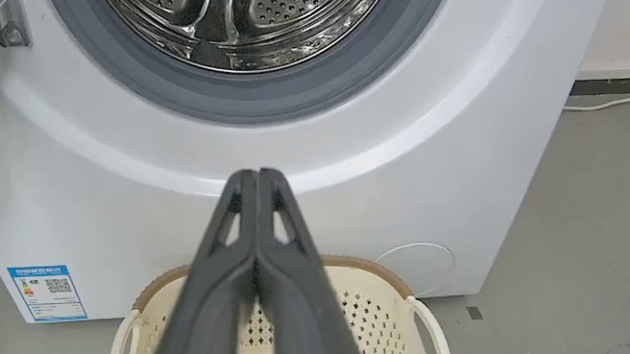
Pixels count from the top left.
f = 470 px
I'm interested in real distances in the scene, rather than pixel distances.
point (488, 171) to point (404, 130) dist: 4.2 inches
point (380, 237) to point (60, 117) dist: 14.4 inches
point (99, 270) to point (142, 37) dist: 10.9 inches
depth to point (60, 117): 16.2 inches
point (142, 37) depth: 16.4 inches
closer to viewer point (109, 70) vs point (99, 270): Point (109, 70)
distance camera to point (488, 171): 20.2 inches
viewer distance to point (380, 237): 21.9 inches
